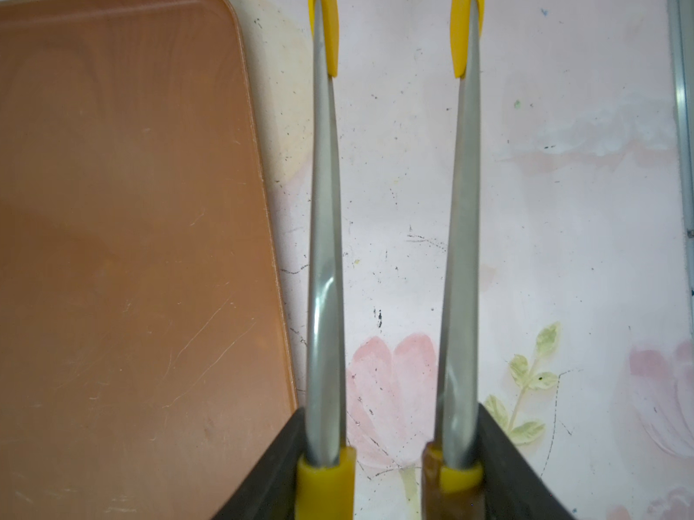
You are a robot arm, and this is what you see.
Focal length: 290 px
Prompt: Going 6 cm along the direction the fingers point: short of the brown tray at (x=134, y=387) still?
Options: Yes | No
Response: Yes

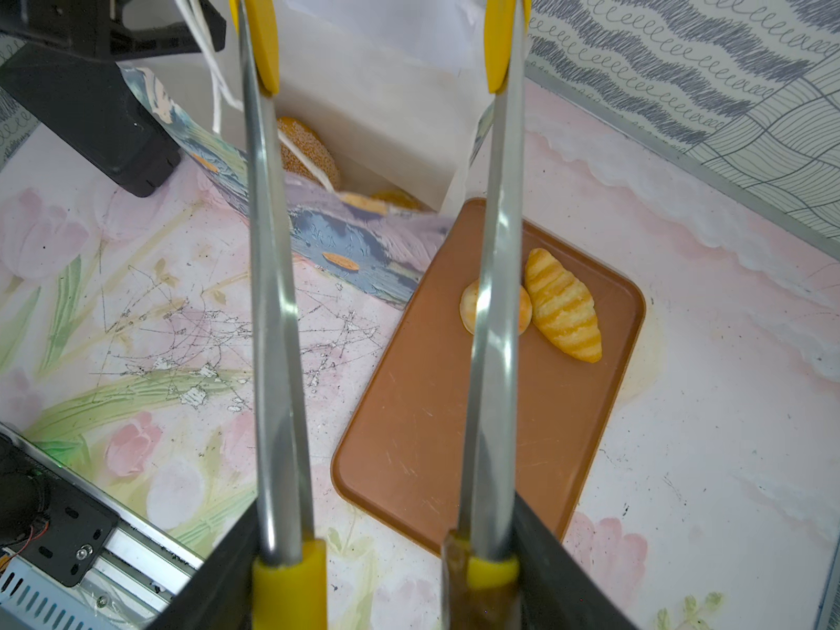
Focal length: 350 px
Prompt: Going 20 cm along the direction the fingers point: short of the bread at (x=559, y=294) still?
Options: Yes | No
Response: Yes

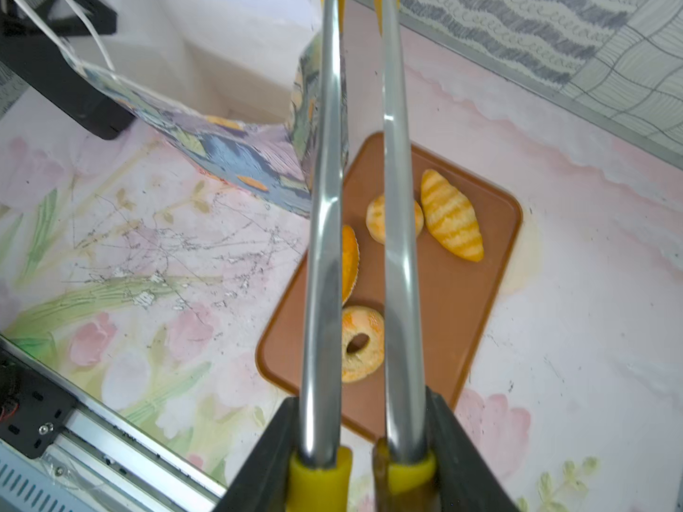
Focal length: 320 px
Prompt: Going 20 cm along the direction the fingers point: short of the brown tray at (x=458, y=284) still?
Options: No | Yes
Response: Yes

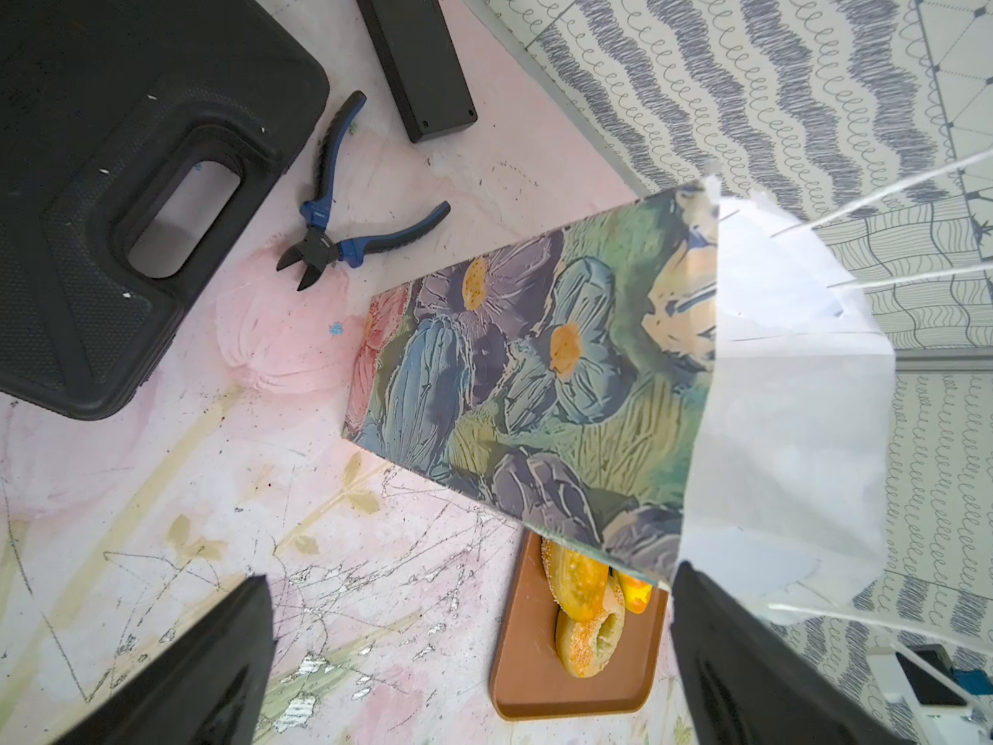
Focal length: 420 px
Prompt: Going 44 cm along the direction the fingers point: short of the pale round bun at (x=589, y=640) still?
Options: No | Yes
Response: No

